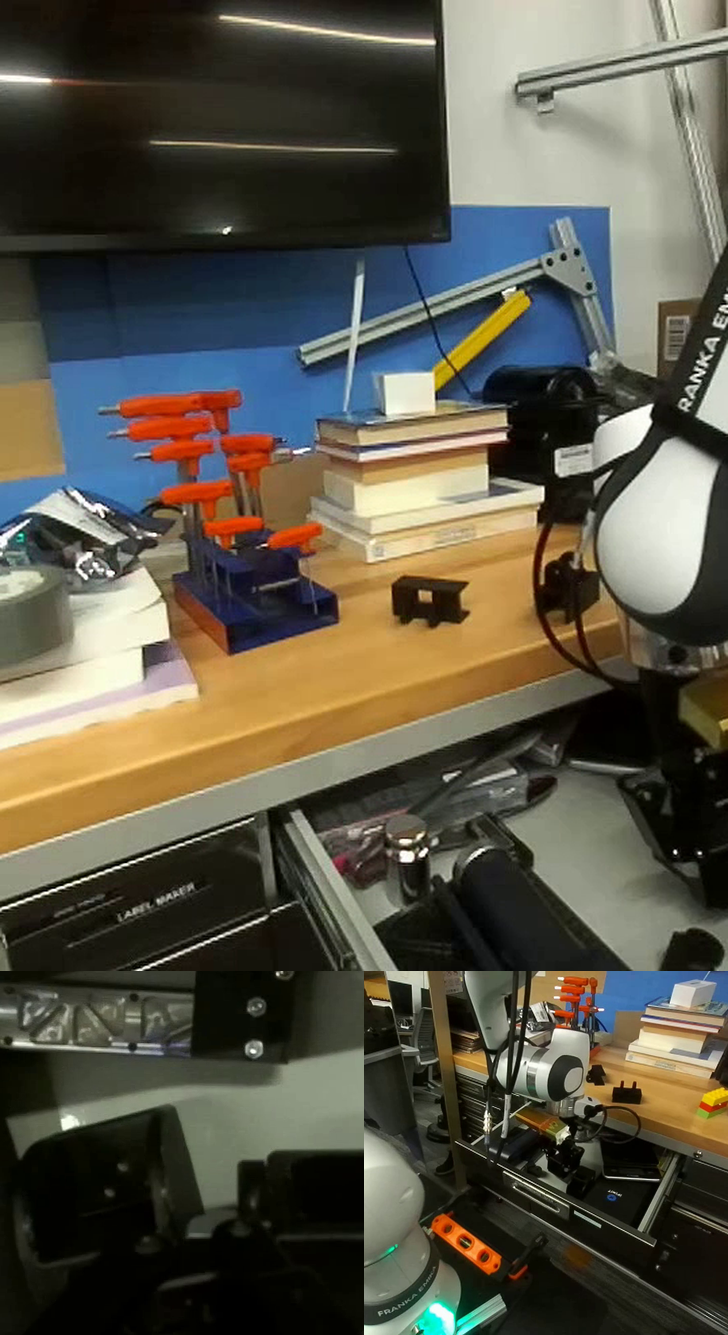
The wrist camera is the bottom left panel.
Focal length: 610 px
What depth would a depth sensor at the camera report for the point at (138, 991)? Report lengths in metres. 0.197 m
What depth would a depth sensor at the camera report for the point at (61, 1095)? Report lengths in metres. 0.212 m
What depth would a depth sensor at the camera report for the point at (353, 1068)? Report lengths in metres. 0.191 m
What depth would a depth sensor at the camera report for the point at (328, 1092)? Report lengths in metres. 0.194 m
